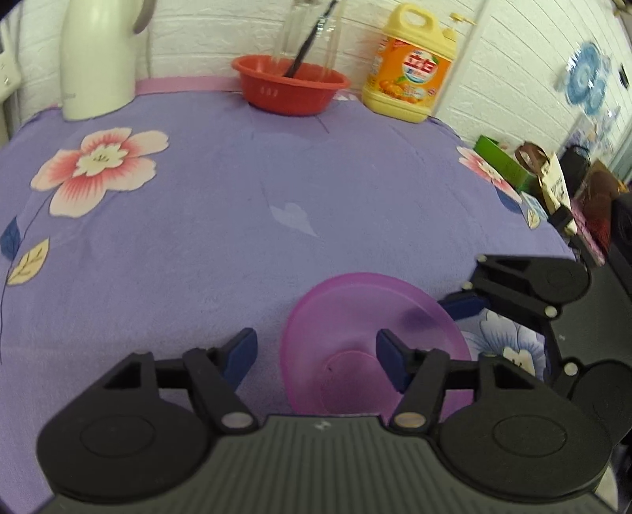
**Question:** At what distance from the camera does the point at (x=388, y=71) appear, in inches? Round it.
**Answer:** 17 in

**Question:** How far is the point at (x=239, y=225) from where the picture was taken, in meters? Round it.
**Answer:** 0.22 m

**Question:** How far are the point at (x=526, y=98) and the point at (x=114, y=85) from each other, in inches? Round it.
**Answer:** 43 in

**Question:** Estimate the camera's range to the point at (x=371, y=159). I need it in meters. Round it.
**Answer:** 0.36 m

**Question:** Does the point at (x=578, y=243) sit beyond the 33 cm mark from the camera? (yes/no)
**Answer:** yes

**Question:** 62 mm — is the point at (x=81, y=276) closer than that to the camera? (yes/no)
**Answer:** no

